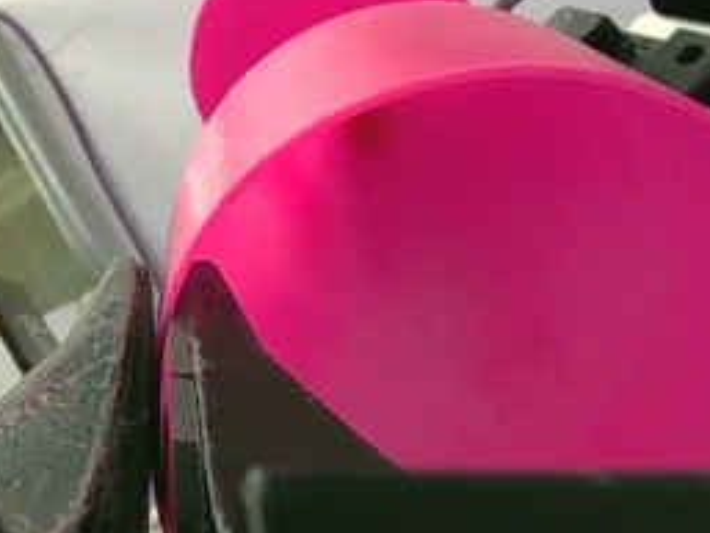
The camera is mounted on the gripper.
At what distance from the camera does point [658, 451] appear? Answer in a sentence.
Point [658, 451] lies at roughly 6 in from the camera.
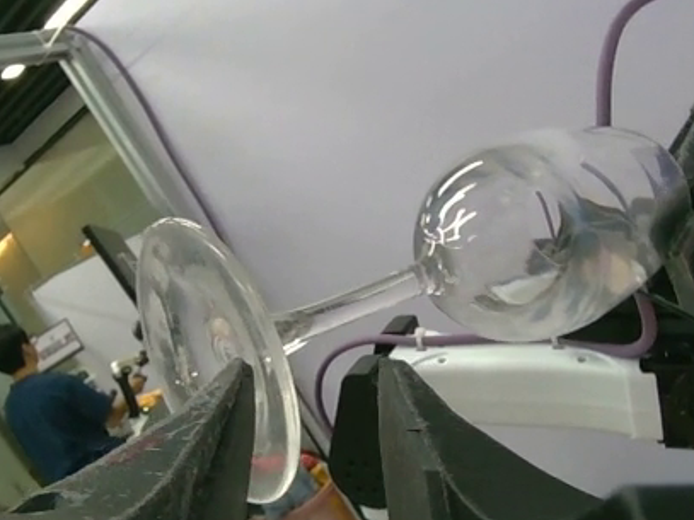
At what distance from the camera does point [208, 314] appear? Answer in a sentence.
Point [208, 314] lies at roughly 6 in from the camera.
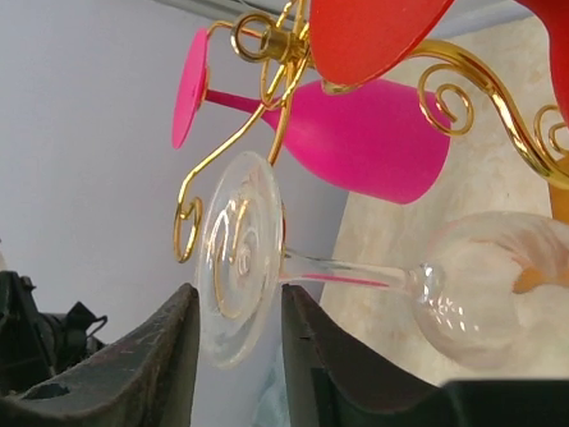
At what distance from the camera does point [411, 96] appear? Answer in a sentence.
Point [411, 96] lies at roughly 13 in from the camera.
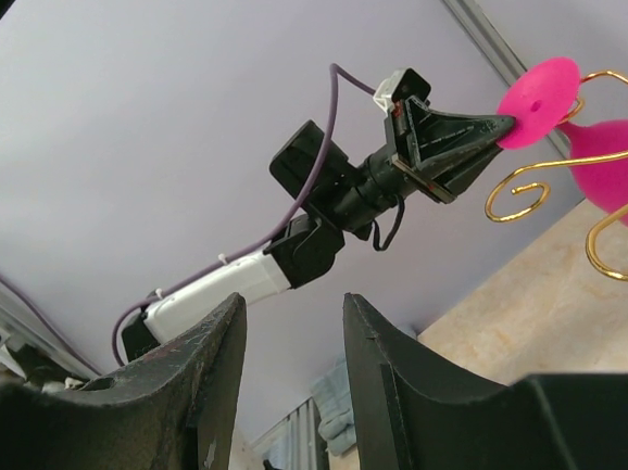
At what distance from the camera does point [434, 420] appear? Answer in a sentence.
Point [434, 420] lies at roughly 2 in from the camera.
